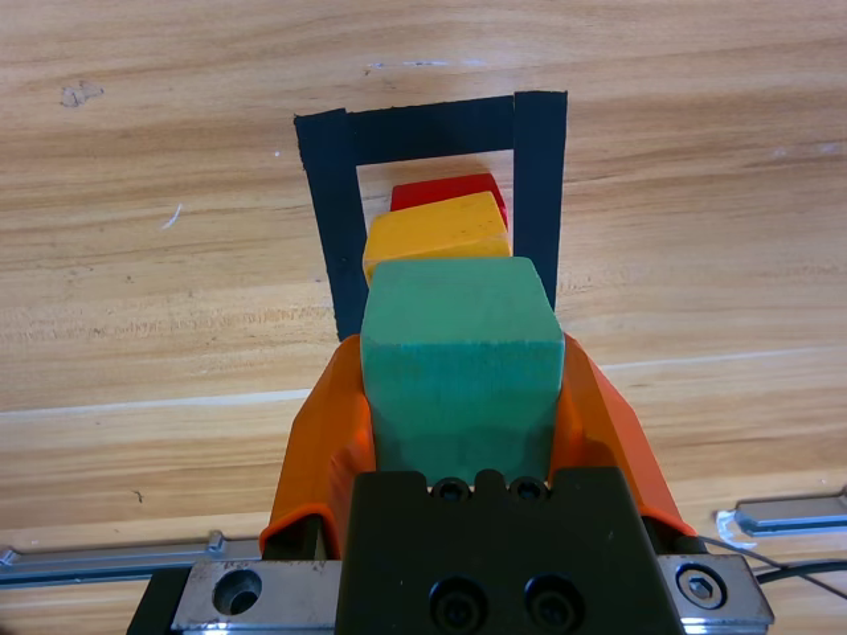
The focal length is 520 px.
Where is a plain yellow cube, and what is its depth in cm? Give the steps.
Position in the image: (454, 228)
Opposite edges: (365, 248), (503, 222)
Size in the image = sqrt((503 - 365)^2 + (248 - 222)^2) = 140 px
Actual size ≈ 4.0 cm
Depth = focal length * actual size / size in the image = 520 * 4.0 / 140 = 14.9 cm
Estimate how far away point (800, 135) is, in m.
0.202
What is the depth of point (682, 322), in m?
0.248
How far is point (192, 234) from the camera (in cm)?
22.0
